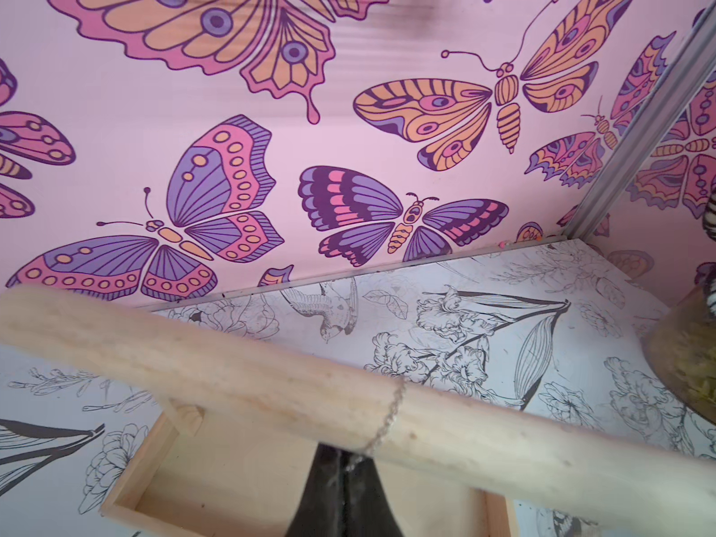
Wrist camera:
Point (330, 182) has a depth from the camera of 15.2 inches.
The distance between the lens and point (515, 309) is 17.8 inches.
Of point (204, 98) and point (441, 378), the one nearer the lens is point (204, 98).
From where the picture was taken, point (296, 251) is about 17.0 inches away.
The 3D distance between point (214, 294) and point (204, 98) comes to 9.4 inches.
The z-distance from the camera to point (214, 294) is 16.5 inches.
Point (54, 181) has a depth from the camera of 11.0 inches.
